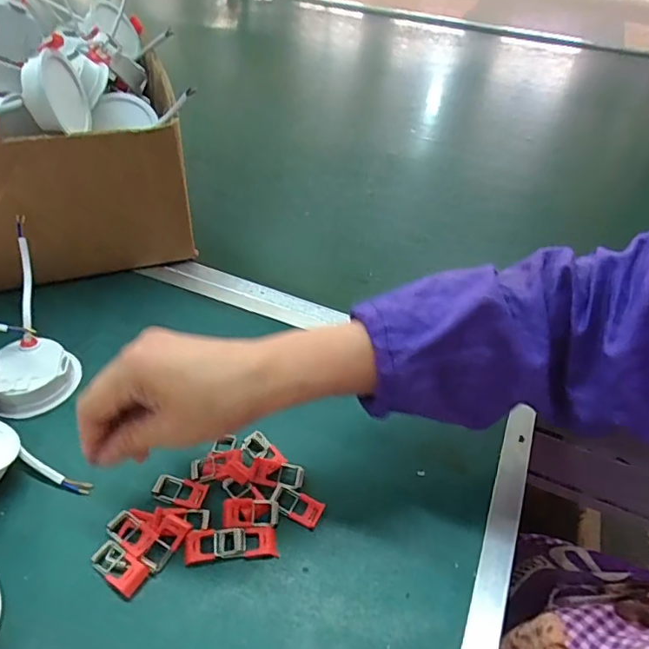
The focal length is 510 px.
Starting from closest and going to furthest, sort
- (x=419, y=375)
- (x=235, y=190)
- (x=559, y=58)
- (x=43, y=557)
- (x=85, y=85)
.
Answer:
(x=419, y=375) < (x=43, y=557) < (x=85, y=85) < (x=235, y=190) < (x=559, y=58)

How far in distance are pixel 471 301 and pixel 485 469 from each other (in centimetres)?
15.3

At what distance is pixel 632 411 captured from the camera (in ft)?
0.90

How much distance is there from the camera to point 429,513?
1.166 ft

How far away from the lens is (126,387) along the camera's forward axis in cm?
27.1

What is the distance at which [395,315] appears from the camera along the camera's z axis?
288 mm

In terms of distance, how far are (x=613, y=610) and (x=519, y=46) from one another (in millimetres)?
1381

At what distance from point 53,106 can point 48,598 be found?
35.3cm

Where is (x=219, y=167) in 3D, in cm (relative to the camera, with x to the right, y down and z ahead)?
(-14.7, -21.9, 70.7)

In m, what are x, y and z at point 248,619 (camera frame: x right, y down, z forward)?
(-0.045, 0.174, 0.296)

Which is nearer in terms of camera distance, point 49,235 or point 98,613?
point 98,613

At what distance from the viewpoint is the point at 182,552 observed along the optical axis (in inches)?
12.57

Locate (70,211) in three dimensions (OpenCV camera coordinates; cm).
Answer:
(-23.2, -10.3, 46.1)

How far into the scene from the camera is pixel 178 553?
12.54 inches

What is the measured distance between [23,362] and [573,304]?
39.8 cm

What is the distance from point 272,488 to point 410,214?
45.0 centimetres

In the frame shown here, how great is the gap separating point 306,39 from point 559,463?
1373mm

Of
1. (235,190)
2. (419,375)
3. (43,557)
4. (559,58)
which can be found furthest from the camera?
(559,58)

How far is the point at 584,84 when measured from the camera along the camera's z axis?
1.22 m

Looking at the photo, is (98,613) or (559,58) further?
(559,58)

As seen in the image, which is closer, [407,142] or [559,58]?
[407,142]

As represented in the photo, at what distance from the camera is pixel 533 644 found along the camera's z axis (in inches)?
13.51

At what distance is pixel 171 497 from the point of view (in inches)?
13.72
